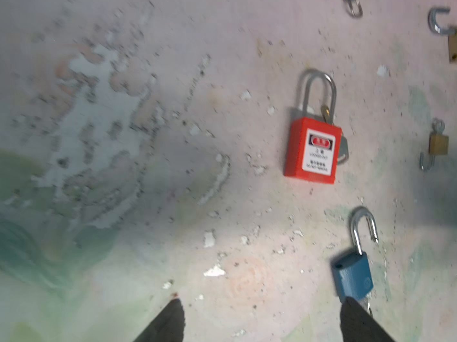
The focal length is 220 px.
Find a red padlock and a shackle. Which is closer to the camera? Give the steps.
Red padlock: at (314, 135), depth ≈ 17.3 cm
Shackle: at (316, 73), depth ≈ 19.4 cm
Compare the depths: 17.3 < 19.4
Closer: red padlock
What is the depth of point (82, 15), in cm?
13.6
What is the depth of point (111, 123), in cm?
14.3
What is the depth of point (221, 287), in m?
0.173
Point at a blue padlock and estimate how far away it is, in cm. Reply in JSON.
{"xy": [351, 267], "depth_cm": 19.8}
